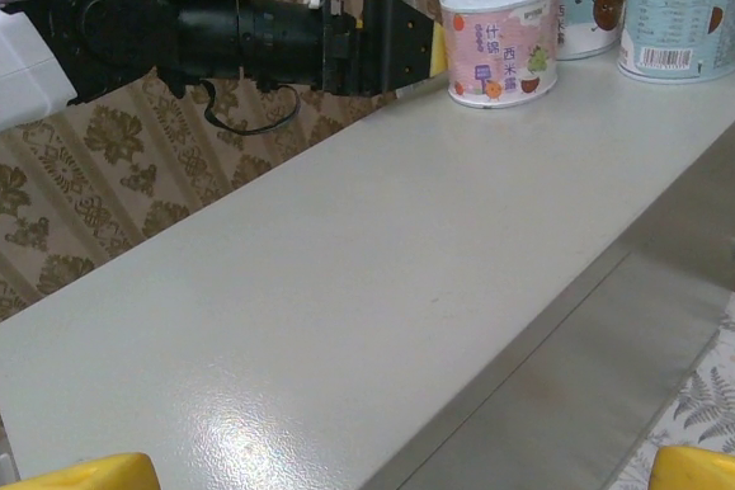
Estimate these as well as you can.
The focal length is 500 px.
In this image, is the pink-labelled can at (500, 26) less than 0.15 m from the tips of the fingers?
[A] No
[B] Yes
[A]
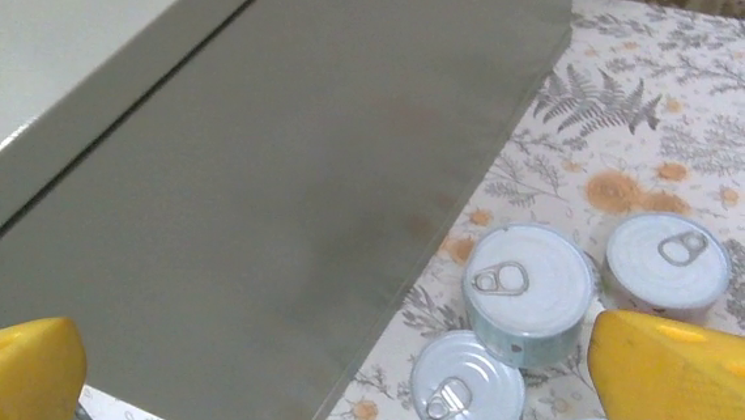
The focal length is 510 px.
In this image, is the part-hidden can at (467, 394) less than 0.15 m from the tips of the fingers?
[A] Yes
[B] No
[B]
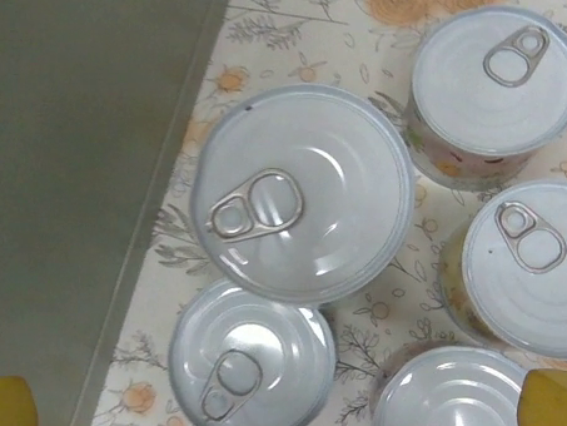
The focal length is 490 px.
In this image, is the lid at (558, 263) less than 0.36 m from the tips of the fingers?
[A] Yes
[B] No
[A]
